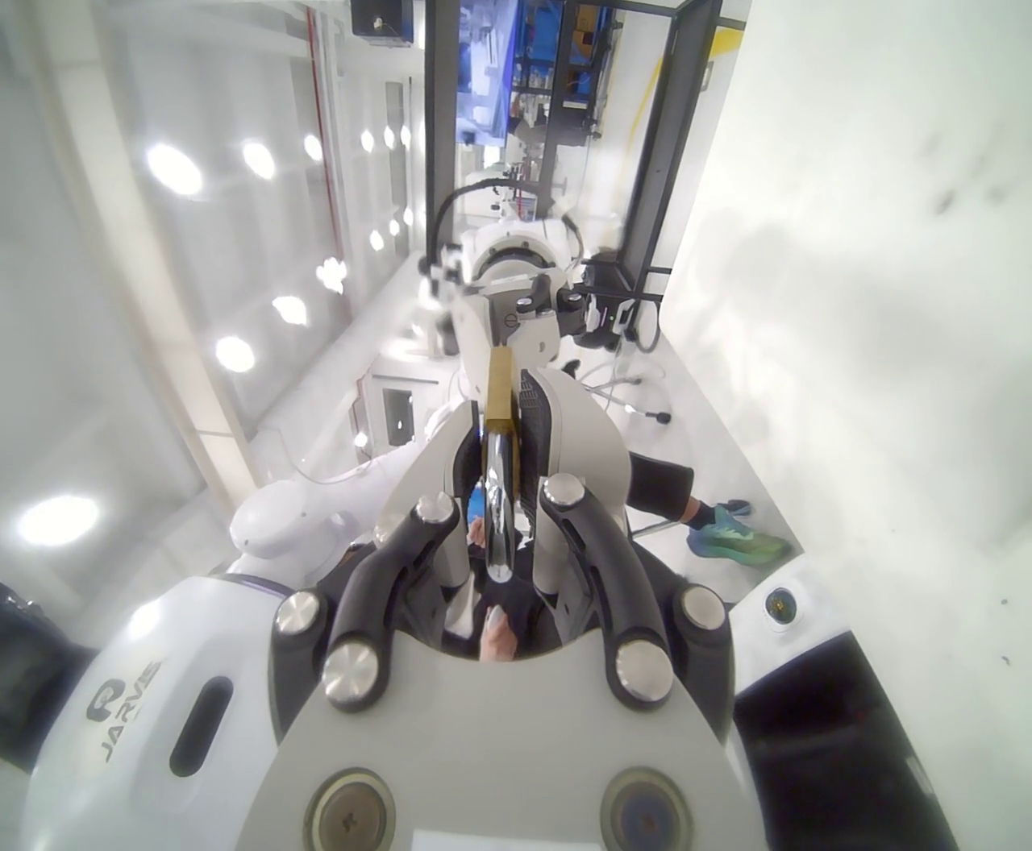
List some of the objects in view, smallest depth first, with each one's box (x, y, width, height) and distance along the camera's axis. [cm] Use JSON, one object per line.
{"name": "black metal frame", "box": [427, 0, 317, 316], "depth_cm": 94.7}
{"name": "green running shoe", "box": [688, 504, 101, 63], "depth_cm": 106.9}

